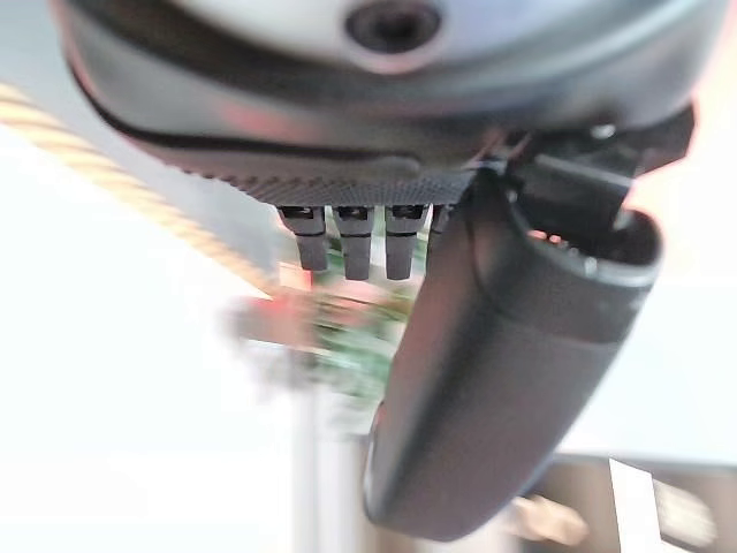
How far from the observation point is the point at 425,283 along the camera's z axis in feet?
0.228

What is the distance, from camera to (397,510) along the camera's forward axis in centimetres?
9.3

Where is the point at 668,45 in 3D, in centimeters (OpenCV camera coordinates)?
(3.4, -2.9, 4.1)

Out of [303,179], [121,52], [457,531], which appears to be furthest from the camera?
[457,531]

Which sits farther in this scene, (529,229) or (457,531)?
(457,531)

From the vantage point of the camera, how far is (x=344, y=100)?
49mm

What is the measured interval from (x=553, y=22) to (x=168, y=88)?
5.1 centimetres

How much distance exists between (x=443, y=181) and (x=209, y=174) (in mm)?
45

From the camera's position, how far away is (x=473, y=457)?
74 millimetres

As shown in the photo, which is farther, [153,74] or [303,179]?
[303,179]

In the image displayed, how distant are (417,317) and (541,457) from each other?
3.7cm

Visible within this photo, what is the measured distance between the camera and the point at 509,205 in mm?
53

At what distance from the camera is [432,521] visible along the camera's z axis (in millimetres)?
92

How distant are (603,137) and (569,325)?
0.028m

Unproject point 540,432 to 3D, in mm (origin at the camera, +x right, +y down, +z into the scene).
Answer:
(29, 26, 64)

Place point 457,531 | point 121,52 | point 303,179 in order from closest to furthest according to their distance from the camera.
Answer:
point 121,52, point 303,179, point 457,531

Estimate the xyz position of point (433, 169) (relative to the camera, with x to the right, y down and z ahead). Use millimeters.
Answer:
(9, -21, 62)

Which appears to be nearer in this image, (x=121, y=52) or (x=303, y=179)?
(x=121, y=52)

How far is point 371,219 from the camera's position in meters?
0.138

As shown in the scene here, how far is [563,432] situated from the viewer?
0.208 feet

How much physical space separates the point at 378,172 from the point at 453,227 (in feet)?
0.055

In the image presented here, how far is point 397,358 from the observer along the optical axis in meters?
0.085

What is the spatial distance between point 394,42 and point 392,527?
0.116m
